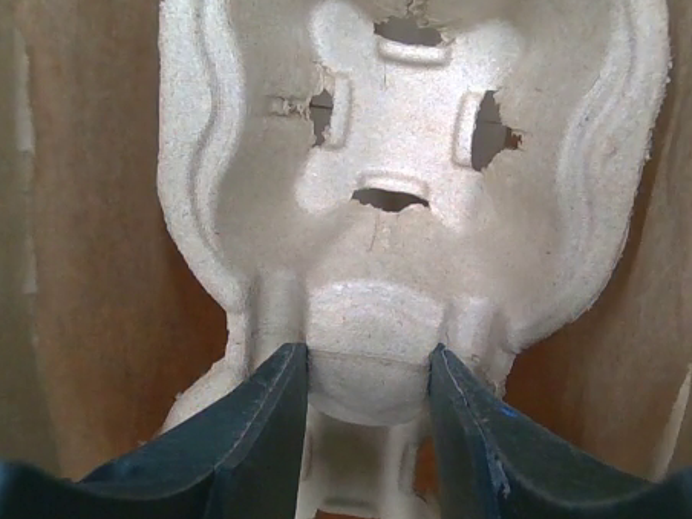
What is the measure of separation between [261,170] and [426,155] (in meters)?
0.05

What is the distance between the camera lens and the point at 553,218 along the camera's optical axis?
0.441ft

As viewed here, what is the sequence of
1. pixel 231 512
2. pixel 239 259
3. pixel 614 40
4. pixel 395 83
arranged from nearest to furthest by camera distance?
pixel 231 512, pixel 614 40, pixel 239 259, pixel 395 83

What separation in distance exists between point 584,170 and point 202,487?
10.2cm

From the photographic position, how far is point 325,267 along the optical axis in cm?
15.1

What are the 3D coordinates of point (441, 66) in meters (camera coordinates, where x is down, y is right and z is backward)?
(-0.052, 0.026, -0.164)

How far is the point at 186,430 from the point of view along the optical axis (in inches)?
3.56

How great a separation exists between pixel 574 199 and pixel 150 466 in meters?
0.10

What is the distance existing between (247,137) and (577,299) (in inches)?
3.28

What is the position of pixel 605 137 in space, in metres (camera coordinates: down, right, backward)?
(-0.026, 0.055, -0.125)

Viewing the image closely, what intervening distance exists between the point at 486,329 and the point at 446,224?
3.6 cm

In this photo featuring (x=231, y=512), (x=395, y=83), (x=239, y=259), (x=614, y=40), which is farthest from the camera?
(x=395, y=83)

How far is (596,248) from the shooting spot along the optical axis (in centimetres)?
12.9

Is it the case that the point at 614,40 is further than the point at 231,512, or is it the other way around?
the point at 614,40

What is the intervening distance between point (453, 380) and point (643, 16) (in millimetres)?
81

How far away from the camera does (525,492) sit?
5.8 centimetres

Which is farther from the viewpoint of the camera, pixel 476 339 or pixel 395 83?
pixel 395 83

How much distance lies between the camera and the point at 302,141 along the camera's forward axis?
0.540 feet

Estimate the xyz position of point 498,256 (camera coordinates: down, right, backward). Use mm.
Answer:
(-1, 38, -150)

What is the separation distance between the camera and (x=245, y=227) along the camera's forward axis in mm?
148

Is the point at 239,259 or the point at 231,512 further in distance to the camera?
the point at 239,259

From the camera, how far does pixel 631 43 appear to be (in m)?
0.12

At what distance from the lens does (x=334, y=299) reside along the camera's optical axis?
0.14 meters
